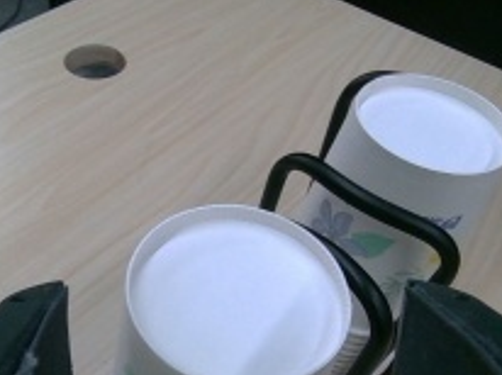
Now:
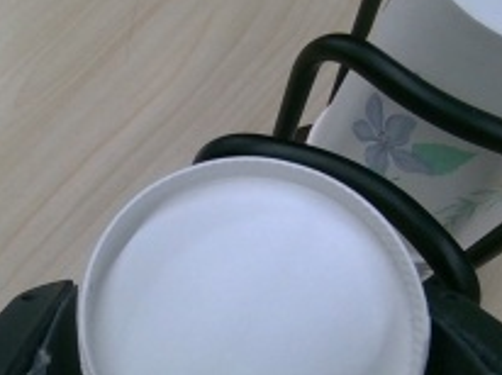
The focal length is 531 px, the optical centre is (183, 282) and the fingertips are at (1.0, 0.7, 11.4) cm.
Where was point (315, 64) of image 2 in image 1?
[284, 172]
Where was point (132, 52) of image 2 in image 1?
[144, 177]
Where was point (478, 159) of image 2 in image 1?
[398, 245]
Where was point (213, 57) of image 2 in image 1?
[208, 187]
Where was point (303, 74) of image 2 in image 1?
[276, 179]
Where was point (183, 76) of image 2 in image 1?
[184, 199]
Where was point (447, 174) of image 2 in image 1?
[377, 256]
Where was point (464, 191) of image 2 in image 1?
[390, 271]
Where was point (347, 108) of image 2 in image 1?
[307, 210]
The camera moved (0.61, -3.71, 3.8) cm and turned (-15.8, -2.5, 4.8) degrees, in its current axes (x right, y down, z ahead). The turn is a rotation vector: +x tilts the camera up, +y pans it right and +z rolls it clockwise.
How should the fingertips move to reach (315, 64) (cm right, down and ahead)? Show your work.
Match in image 1: (284, 172)
Lens distortion: small
Without the rotation = (284, 172) rotated by (15.8, 2.5, -4.8) degrees = (303, -7)
Shift in y = -7 − 64 = -71 px
Pixels from centre = -7 − 282 = -289 px
Depth = (focal length × move down − pixels from centre × move ahead) / shift = (531 × (-3.71) − (-289) × 3.8) / (-71) = (-1970.01 − (-1098.2)) / (-71) = -871.81 / (-71) = 12.3 cm
Right of the camera = (x − centre x) × depth / focal length = (315 − 183) × 12.3 / 531 = 3.1 cm
Down from the camera = (y − centre y) × depth / focal length = (64 − 282) × 12.3 / 531 = -5.0 cm
From the fingertips = (right, down, depth) − fingertips = (3.1, -5.0, 12.3) − (1.0, 0.7, 11.4) = (2.1, -5.7, 0.9) cm
Between the fingers? no
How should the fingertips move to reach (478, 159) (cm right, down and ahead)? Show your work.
Match in image 1: (398, 245)
Lens distortion: small
Without the rotation = (398, 245) rotated by (15.8, 2.5, -4.8) degrees = (430, 68)
Shift in y = 68 − 159 = -91 px
Pixels from centre = 68 − 282 = -214 px
Depth = (focal length × move down − pixels from centre × move ahead) / shift = (531 × (-3.71) − (-214) × 3.8) / (-91) = (-1970.01 − (-813.2)) / (-91) = -1156.81 / (-91) = 12.7 cm
Right of the camera = (x − centre x) × depth / focal length = (478 − 183) × 12.7 / 531 = 7.1 cm
Down from the camera = (y − centre y) × depth / focal length = (159 − 282) × 12.7 / 531 = -2.9 cm
From the fingertips = (right, down, depth) − fingertips = (7.1, -2.9, 12.7) − (1.0, 0.7, 11.4) = (6.1, -3.6, 1.3) cm
Between the fingers? no
